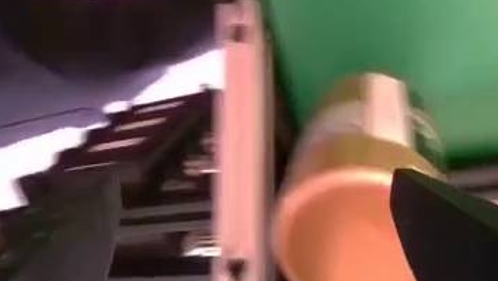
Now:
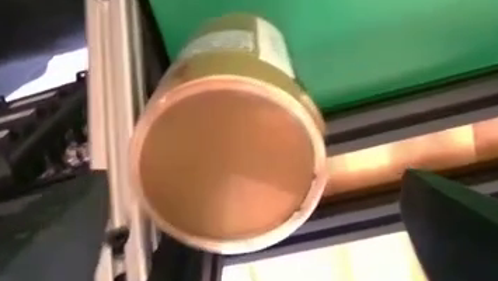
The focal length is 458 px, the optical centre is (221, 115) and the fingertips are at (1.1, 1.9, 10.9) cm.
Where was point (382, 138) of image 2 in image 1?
out of view
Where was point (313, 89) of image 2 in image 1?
[447, 136]
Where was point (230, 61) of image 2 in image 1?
[351, 146]
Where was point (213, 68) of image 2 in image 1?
[339, 155]
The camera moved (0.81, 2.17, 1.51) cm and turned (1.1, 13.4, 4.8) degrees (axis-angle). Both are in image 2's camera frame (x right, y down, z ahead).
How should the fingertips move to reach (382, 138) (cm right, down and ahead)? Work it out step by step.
Same point in image 1: out of view, so can't triangulate
Depth ≈ 23.0 cm
Right of the camera = (x − centre x) × depth / focal length = (382 − 221) × 23.0 / 458 = 8.1 cm
Down from the camera = (y − centre y) × depth / focal length = (138 − 115) × 23.0 / 458 = 1.2 cm
From the fingertips = (right, down, depth) − fingertips = (8.1, 1.2, 23.0) − (1.1, 1.9, 10.9) = (7.0, -0.7, 12.1) cm
Would closing now pinch that exact spot? no
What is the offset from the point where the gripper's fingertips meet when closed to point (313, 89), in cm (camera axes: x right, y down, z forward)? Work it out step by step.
Same point in image 1: (447, 136)
Lens distortion: small
Without the rotation = (447, 136) rotated by (-1.1, -13.4, -4.8) degrees = (327, 130)
Parallax in y = 130 − 89 = 41 px
Pixels from centre = 130 − 115 = 15 px
Depth = (focal length × move down − pixels from centre × move ahead) / parallax = (458 × 2.17 − 15 × 1.51) / 41 = (993.86 − 22.65) / 41 = 971.21 / 41 = 23.7 cm
Right of the camera = (x − centre x) × depth / focal length = (313 − 221) × 23.7 / 458 = 4.8 cm
Down from the camera = (y − centre y) × depth / focal length = (89 − 115) × 23.7 / 458 = -1.3 cm
From the fingertips = (right, down, depth) − fingertips = (4.8, -1.3, 23.7) − (1.1, 1.9, 10.9) = (3.7, -3.2, 12.8) cm
Would closing now pinch that exact spot? no
